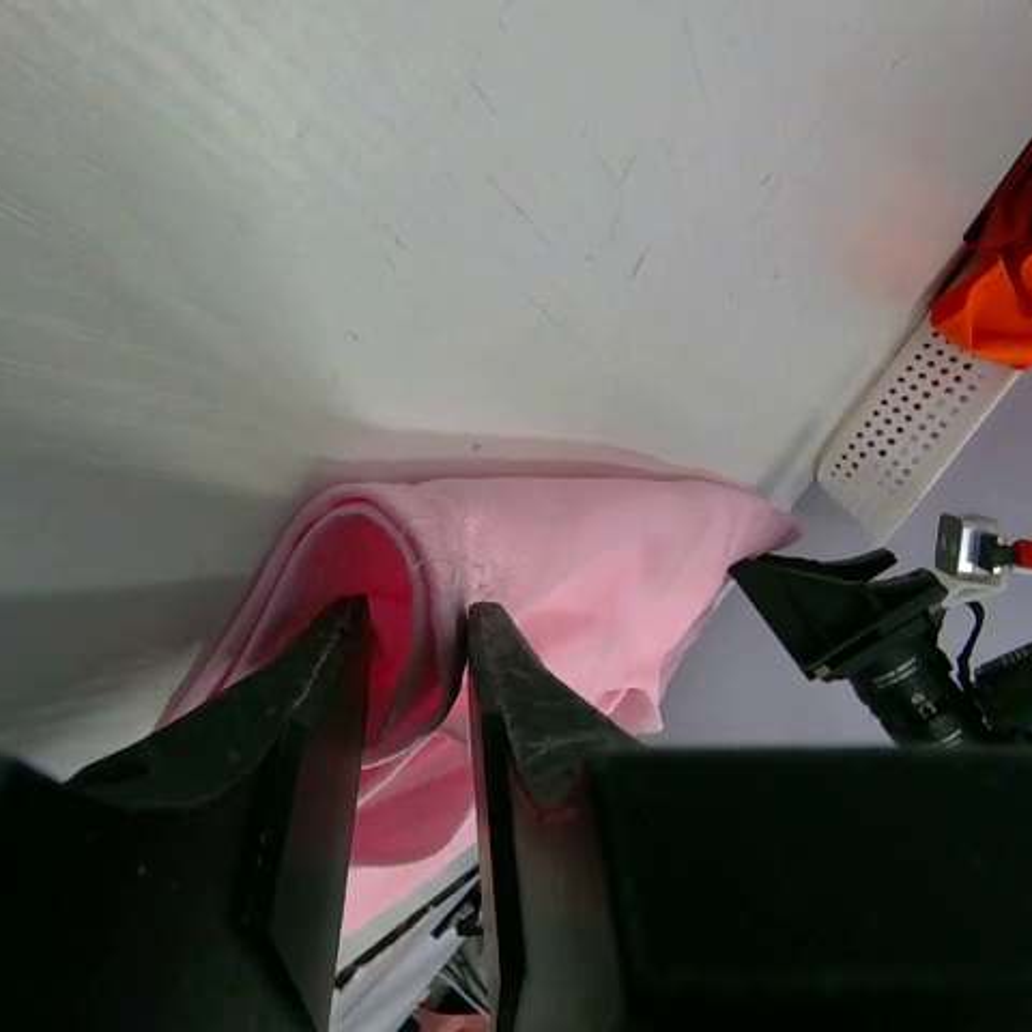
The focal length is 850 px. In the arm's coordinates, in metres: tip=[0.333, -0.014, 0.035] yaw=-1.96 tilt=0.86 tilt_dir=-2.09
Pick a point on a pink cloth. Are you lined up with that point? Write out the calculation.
Pink cloth: at (592, 557)
Spot straight below the gripper: (417, 619)
Gap right in the picture ≈ 0.093 m
Gap up in the picture ≈ -0.108 m, ignoring height (the point only appears above the landing spot because of the viewpoint)
Picture right, in the arm's axes = (cos(yaw), sin(yaw)) = (cos(-1.96), sin(-1.96)) = (-0.379, -0.925)
Picture up, in the arm's axes = (-sin(yaw), cos(yaw)) = (0.925, -0.379)
Move = gap right × picture right + gap up × picture up = 0.093 × (-0.379, -0.925) + (-0.108) × (0.925, -0.379) = (-0.135, -0.045) m
Goal = tip + move = (0.333, -0.014) + (-0.135, -0.045) = (0.198, -0.059) m
Distance to move = √((-0.135)² + (-0.045)²) = 0.142 m
Lined up (within 0.02 m)? 0.142 ≥ 0.02, so no
